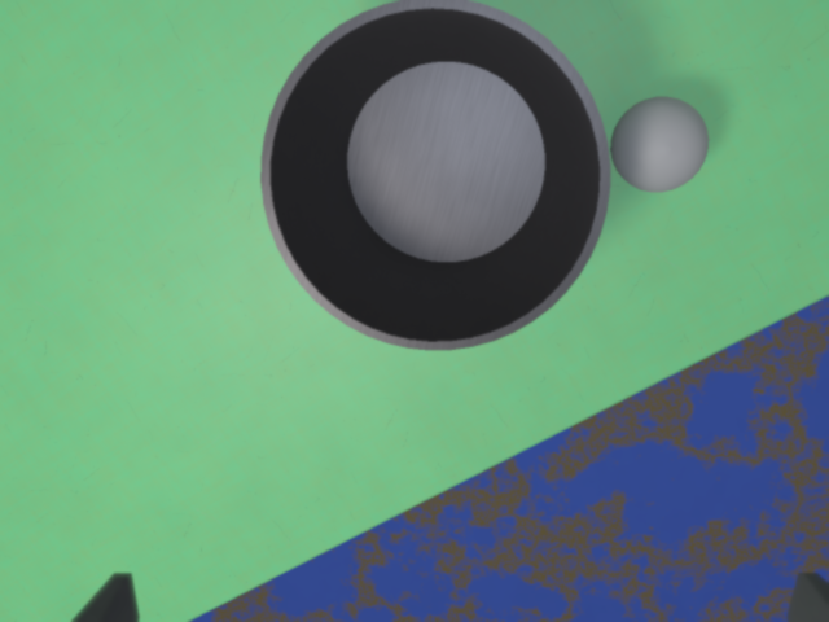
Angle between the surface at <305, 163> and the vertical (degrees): 15
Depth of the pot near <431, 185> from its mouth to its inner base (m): 0.086
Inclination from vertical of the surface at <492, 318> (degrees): 5
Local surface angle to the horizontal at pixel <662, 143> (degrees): 10
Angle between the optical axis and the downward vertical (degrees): 19
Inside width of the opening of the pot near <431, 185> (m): 0.164
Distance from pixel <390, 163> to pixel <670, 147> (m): 0.162
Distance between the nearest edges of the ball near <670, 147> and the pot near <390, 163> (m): 0.016
